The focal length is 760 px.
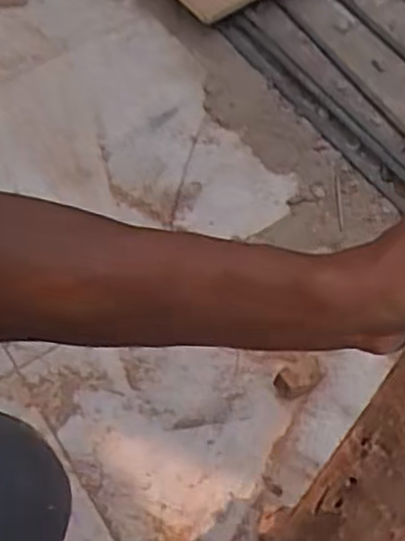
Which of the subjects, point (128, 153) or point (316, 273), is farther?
point (128, 153)

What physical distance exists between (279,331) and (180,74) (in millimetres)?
798

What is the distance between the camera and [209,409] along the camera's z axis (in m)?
0.79

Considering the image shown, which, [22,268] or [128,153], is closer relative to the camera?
[22,268]

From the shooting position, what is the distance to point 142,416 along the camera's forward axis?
79.9 centimetres

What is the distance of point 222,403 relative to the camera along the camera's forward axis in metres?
0.79

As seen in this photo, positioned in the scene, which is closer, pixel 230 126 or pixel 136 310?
pixel 136 310

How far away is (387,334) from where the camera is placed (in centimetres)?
36.3

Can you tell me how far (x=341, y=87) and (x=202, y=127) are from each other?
0.646 feet

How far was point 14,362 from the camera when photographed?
852 millimetres

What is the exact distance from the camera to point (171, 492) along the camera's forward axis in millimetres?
744

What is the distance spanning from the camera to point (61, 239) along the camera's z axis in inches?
15.28

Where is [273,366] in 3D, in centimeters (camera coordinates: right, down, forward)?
(7.5, 10.2, 80.0)

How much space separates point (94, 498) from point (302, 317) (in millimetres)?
466

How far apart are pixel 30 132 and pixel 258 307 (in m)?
0.77

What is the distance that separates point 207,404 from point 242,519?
13.2cm

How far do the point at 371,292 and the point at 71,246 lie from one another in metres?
0.15

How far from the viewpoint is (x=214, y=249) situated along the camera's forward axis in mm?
379

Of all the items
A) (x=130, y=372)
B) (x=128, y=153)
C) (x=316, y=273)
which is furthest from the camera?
(x=128, y=153)

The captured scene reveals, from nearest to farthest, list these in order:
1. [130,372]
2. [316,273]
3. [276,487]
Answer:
1. [316,273]
2. [276,487]
3. [130,372]

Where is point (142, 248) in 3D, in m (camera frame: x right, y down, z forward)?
(-0.029, -0.010, 0.382)

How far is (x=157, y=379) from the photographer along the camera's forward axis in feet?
2.69

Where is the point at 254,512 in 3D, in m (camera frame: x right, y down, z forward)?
(0.050, 0.237, 0.719)
